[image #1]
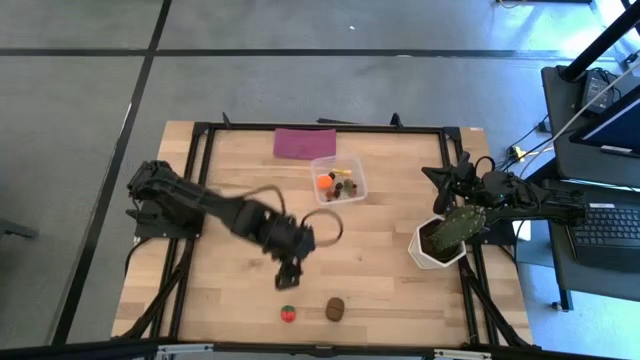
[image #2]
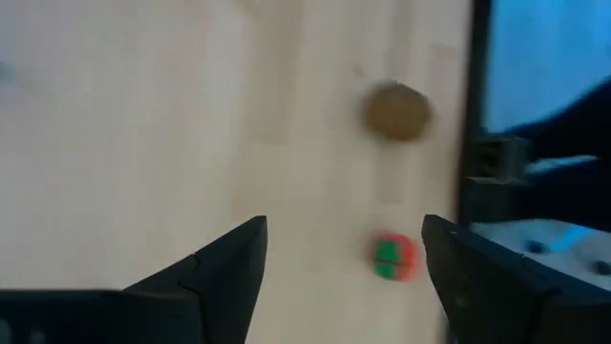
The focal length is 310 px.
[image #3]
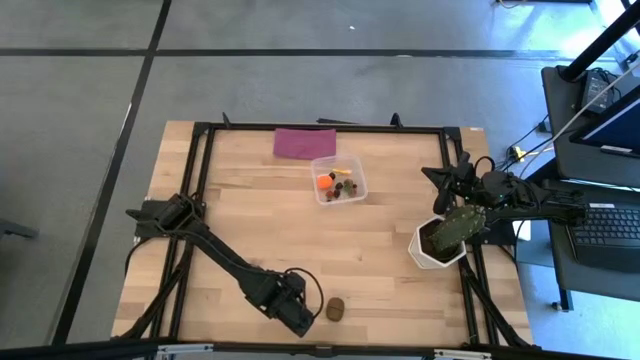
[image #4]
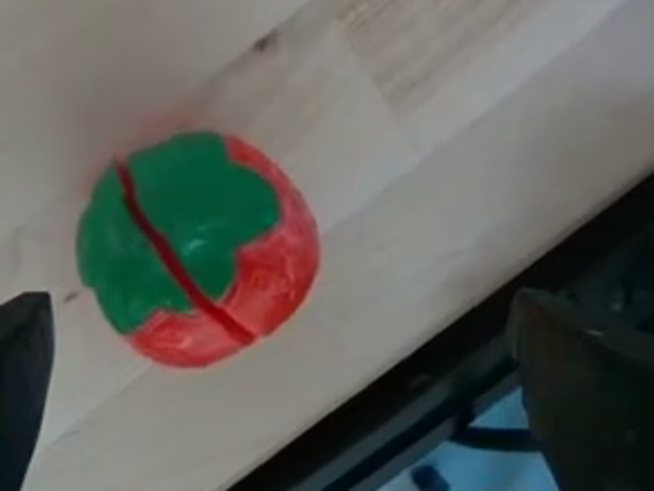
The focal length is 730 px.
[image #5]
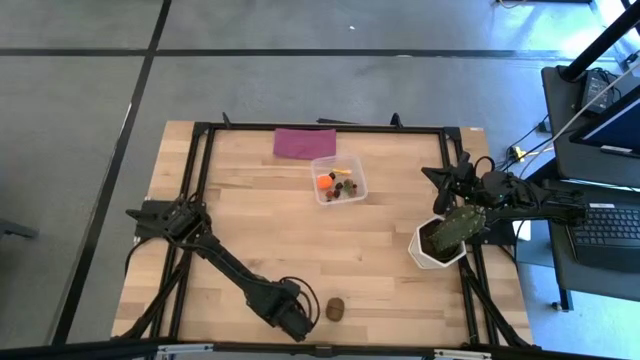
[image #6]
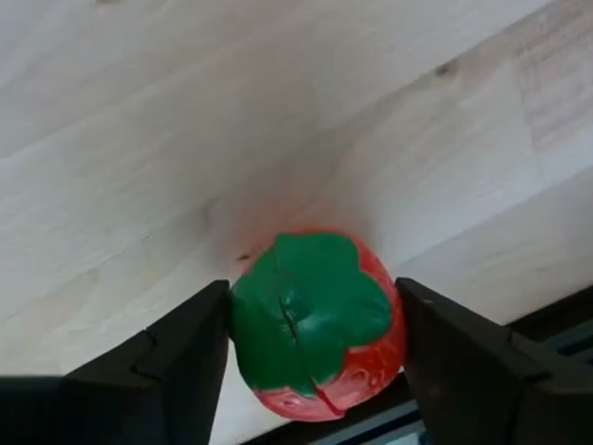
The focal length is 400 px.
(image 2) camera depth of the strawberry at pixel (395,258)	11 in
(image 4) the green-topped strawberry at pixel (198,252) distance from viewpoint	5 in
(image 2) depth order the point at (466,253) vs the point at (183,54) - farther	The point at (183,54)
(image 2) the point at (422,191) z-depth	13 in
